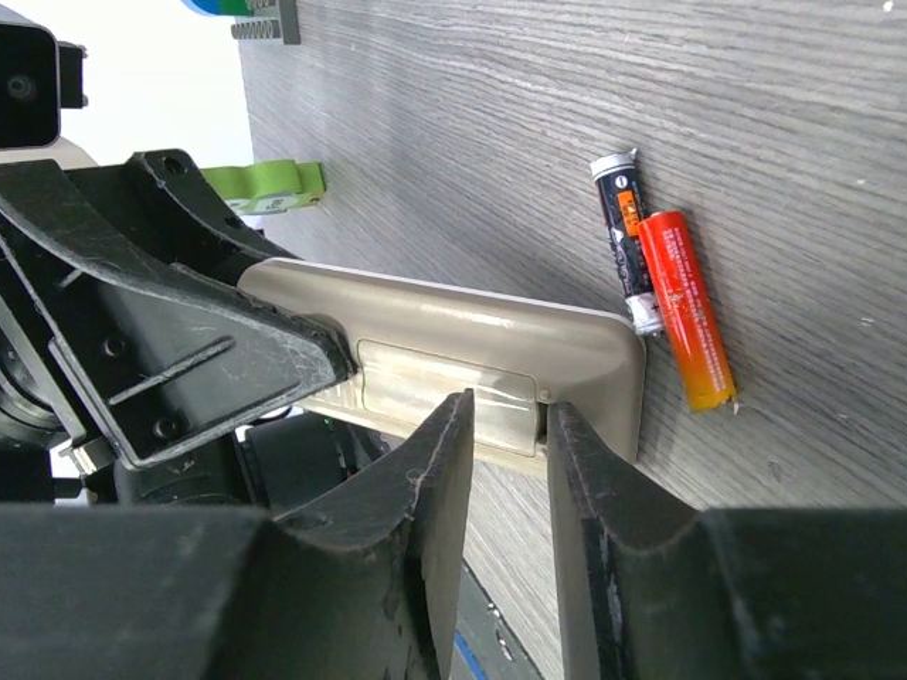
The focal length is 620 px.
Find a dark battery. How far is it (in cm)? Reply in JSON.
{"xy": [615, 173], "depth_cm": 13.9}
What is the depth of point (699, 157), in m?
0.127
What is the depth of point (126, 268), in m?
0.177
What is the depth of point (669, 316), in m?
0.132
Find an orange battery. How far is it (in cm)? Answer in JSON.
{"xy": [673, 265], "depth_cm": 12.9}
